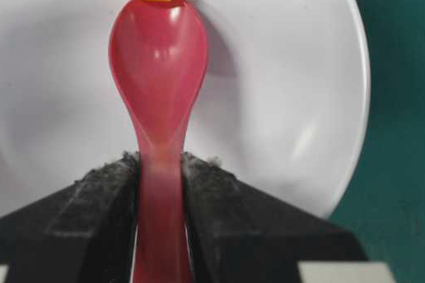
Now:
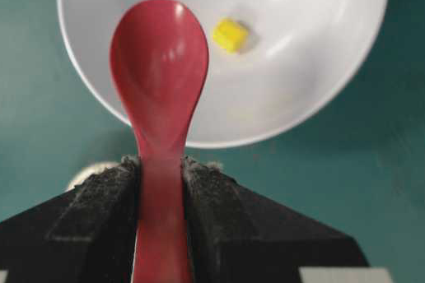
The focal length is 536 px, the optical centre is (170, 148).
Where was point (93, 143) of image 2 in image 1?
out of view
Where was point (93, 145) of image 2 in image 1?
out of view
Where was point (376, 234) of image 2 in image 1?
out of view
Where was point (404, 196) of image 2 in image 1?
out of view
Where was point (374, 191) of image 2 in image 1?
out of view
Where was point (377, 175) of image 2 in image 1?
out of view
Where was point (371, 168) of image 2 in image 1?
out of view
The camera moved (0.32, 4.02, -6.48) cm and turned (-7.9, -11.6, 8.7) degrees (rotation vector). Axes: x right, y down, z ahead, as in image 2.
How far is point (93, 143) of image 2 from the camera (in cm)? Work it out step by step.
Same point in image 1: out of view, so can't triangulate
Depth ≈ 33.5 cm
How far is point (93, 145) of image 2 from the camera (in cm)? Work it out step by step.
Same point in image 1: out of view, so can't triangulate
Depth ≈ 33.5 cm
